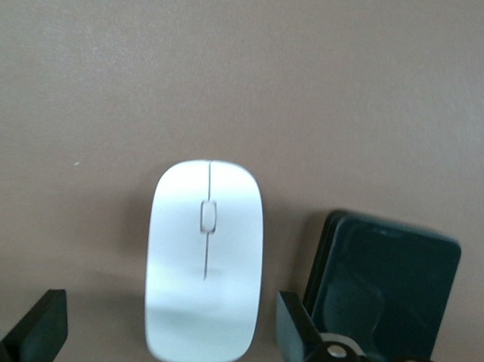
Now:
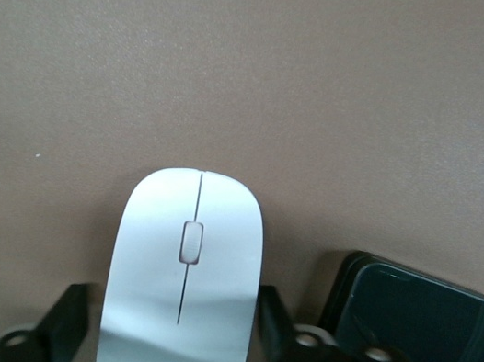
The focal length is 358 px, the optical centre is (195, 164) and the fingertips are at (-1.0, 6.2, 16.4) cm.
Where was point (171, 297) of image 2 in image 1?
[196, 261]
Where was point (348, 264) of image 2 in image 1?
[329, 221]
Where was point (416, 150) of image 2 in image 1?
[375, 124]
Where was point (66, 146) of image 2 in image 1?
[98, 154]
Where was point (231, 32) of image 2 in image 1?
[220, 48]
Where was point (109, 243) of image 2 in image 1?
[142, 227]
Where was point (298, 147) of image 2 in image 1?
[282, 133]
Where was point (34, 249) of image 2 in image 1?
[82, 239]
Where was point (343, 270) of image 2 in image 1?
[326, 227]
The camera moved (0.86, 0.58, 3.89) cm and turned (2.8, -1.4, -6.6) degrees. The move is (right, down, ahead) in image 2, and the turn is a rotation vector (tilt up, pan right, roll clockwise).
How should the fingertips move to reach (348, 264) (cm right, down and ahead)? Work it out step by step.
Match in image 1: (329, 221)
Lens distortion: small
Without the rotation = (329, 221) rotated by (-2.8, 1.4, 6.6) degrees = (332, 256)
Shift in x = 332 - 348 = -16 px
Pixels from centre = 332 - 195 = 137 px
Depth = (focal length · move right - pixels from centre · move ahead) / shift = (358 · 0.86 - 137 · 3.89) / (-16) = (307.88 - 532.93) / (-16) = -225.05 / (-16) = 14.1 cm
Right of the camera = (x - centre x) · depth / focal length = (348 - 195) · 14.1 / 358 = 6.0 cm
Down from the camera = (y - centre y) · depth / focal length = (264 - 164) · 14.1 / 358 = 3.9 cm
From the fingertips = (right, down, depth) - fingertips = (6.0, 3.9, 14.1) - (-1.0, 6.2, 16.4) = (7.0, -2.3, -2.3) cm
Is that point where the fingertips would close? no
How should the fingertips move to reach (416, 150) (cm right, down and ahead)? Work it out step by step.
Match in image 1: (375, 124)
Lens distortion: small
Without the rotation = (375, 124) rotated by (-2.8, 1.4, 6.6) degrees = (388, 163)
Shift in x = 388 - 416 = -28 px
Pixels from centre = 388 - 195 = 193 px
Depth = (focal length · move right - pixels from centre · move ahead) / shift = (358 · 0.86 - 193 · 3.89) / (-28) = (307.88 - 750.77) / (-28) = -442.89 / (-28) = 15.8 cm
Right of the camera ≈ 9.9 cm
Down from the camera ≈ -0.7 cm
From the fingertips = (right, down, depth) - fingertips = (9.9, -0.7, 15.8) - (-1.0, 6.2, 16.4) = (10.9, -6.9, -0.6) cm
Is that point where the fingertips would close? no
